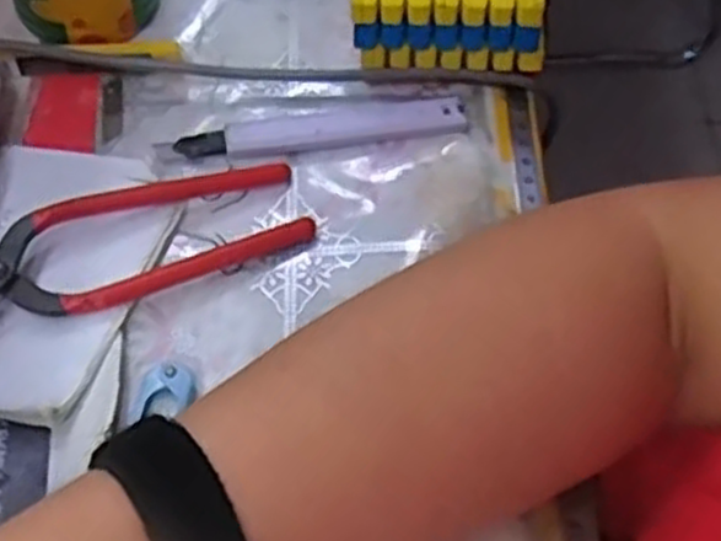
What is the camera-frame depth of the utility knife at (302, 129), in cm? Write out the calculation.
Edges: (171, 150), (464, 108)
Real span across the line of sight ≈ 12.7 cm
Apparent span = √((464 - 171)² + (150 - 108)²) = 296 px
Focal length ≈ 950 px
Depth = focal length · real span / apparent span = 950 · 12.7 / 296 = 40.8 cm
